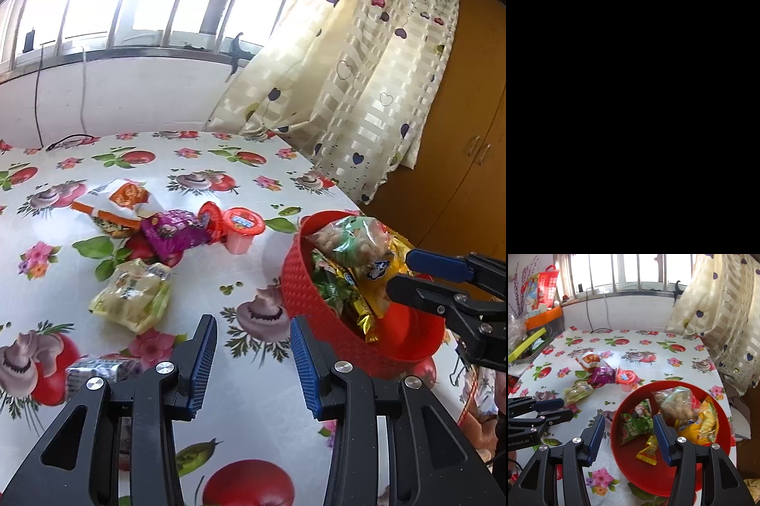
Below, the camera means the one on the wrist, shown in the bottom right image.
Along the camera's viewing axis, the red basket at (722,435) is 6.0 inches out.
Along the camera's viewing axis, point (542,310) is 16.7 inches out.
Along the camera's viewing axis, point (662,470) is 5.5 inches out.
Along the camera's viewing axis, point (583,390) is 10.0 inches out.
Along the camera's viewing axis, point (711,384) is 10.9 inches out.
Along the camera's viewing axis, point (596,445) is 3.1 inches out.
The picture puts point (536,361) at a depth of 14.9 inches.
